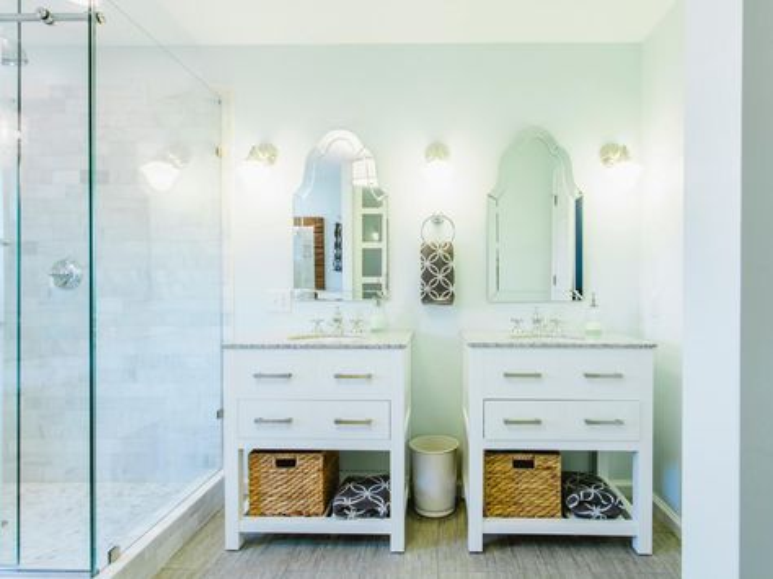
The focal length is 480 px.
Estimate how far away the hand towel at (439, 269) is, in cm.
257.4
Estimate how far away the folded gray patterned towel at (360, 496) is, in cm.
212.9
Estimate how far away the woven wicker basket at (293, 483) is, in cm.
213.5
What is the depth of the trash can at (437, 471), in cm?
235.4
